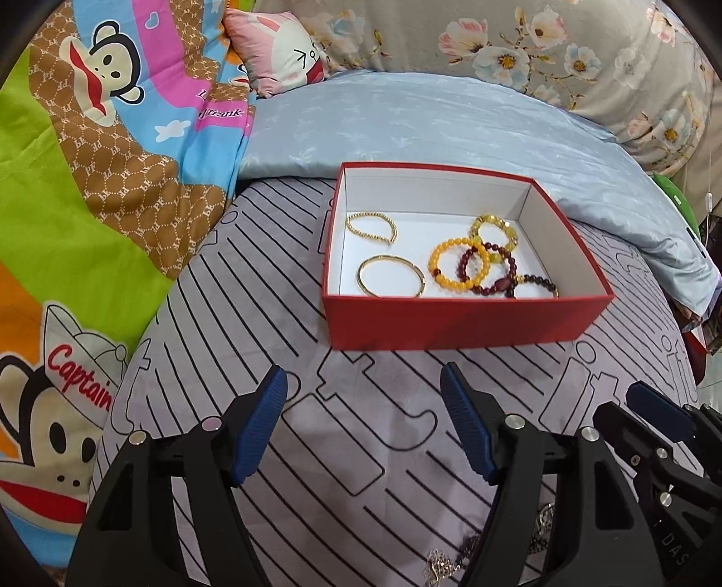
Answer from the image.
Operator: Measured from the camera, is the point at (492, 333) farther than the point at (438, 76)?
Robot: No.
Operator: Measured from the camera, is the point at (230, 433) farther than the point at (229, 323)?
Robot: No.
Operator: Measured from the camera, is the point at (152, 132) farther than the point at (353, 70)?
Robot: No.
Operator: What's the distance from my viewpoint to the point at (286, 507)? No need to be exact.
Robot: Approx. 134 millimeters.
